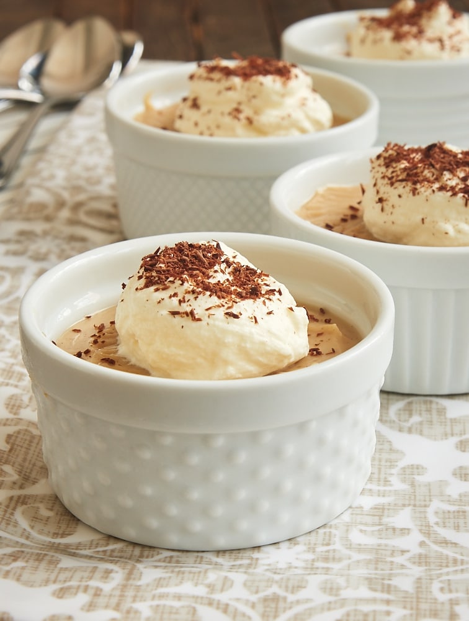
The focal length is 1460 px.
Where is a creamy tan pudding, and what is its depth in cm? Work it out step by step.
Location: (205, 320)
Endpoints: (71, 327), (358, 335)
Size in pixels = sqrt((358 - 71)**2 + (335 - 327)**2) = 287 px
Physical size ~ 7.3 cm
Depth = focal length * physical size / size in pixels = 1460 * 7.3 / 287 = 37.1 cm
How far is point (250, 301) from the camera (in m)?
0.37
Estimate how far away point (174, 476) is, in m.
0.35
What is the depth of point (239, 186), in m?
0.50
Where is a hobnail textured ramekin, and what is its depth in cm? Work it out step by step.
Location: (208, 425)
Endpoints: (38, 416), (379, 403)
Size in pixels = sqrt((379 - 38)**2 + (416 - 403)**2) = 341 px
Physical size ~ 8.3 cm
Depth = focal length * physical size / size in pixels = 1460 * 8.3 / 341 = 35.5 cm
